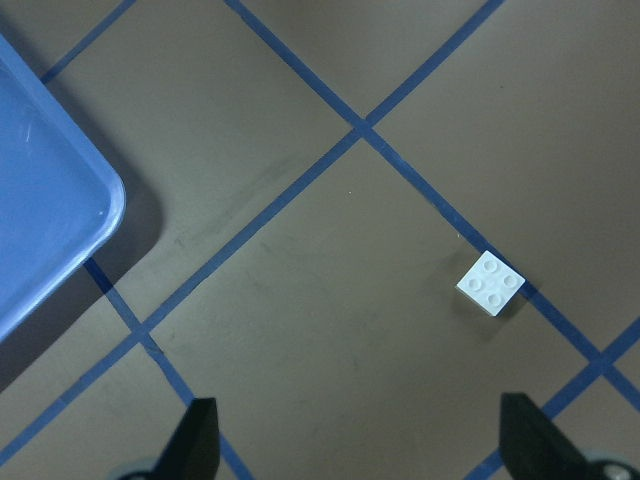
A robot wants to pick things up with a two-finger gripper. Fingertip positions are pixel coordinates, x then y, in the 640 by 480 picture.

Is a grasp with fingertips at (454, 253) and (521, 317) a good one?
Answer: Yes

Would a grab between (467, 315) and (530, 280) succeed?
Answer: Yes

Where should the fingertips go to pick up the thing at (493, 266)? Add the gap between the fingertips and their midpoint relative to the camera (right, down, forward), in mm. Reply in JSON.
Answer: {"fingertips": [[455, 259], [519, 310]], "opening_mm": 54, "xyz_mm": [111, 33, 320]}

